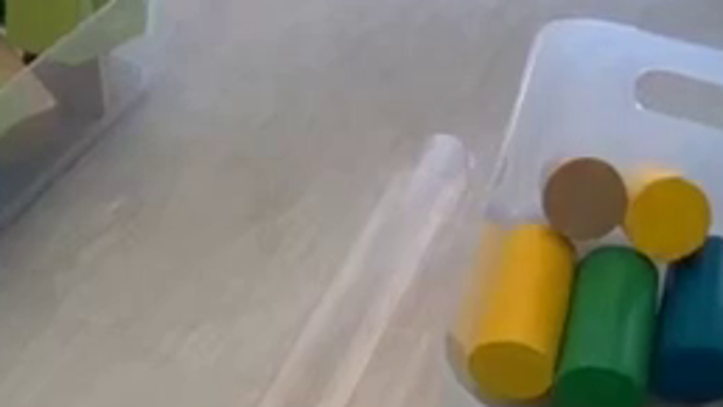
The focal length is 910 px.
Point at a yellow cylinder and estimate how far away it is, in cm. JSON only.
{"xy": [514, 312], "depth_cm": 30.4}
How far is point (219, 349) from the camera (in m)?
0.324
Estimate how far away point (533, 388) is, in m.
0.304
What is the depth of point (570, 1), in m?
0.517
